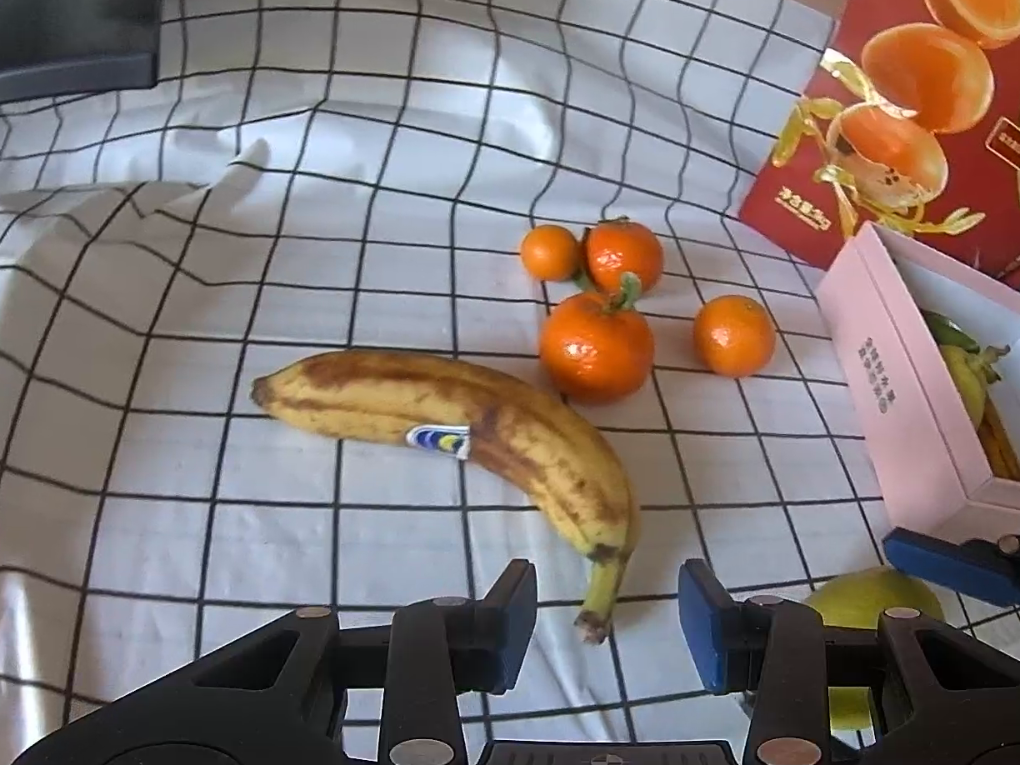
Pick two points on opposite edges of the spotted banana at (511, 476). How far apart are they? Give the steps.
Physical size: about 13.0 cm
Edge pixels: (336, 351), (629, 560)
Size in the image = sqrt((629 - 336)^2 + (560 - 351)^2) = 360 px
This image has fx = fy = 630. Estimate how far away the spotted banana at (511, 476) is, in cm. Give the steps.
Distance from the camera = focal length * physical size / size in the image = 630 * 13.0 / 360 = 22.8 cm
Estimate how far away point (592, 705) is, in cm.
19.5
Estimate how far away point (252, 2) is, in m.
0.246
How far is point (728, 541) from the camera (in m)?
0.255
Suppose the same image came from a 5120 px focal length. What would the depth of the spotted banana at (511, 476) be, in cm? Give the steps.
Distance from the camera = focal length * physical size / size in the image = 5120 * 13.0 / 360 = 184.9 cm
